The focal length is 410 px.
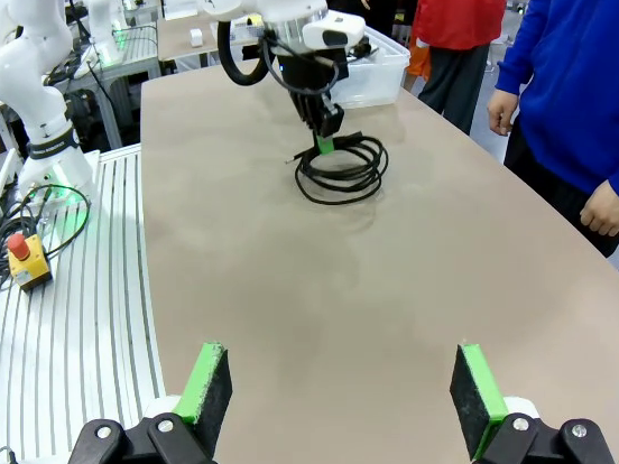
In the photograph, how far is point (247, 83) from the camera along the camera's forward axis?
1.890ft

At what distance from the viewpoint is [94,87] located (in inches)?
67.43

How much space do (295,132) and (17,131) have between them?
2083mm

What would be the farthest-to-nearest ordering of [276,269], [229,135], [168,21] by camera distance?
1. [168,21]
2. [229,135]
3. [276,269]

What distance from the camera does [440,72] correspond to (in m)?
1.812

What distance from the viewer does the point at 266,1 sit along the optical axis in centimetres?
45.3

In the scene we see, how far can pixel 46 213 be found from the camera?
81.2 cm

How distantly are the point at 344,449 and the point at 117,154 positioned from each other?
0.973m

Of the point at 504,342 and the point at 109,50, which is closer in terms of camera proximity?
the point at 504,342

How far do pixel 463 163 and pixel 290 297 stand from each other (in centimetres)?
39.9

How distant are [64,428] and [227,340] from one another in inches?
12.60

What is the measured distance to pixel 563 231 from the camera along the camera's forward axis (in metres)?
0.522

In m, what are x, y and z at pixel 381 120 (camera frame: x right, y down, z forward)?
(0.141, -0.221, 0.773)

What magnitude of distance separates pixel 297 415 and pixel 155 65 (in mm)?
1934

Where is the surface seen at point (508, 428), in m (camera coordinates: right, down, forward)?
(0.052, 0.052, 0.089)

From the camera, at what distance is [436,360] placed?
0.384 metres

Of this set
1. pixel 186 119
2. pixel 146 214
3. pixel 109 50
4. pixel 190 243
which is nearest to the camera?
pixel 190 243

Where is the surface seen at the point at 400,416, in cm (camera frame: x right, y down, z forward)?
(8.3, 17.0, 34.2)

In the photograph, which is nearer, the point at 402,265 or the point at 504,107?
the point at 402,265

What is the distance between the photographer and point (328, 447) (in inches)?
12.69

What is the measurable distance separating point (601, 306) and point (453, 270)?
0.209m

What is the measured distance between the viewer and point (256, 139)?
0.725 meters

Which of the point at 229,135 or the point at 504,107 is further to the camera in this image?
the point at 504,107
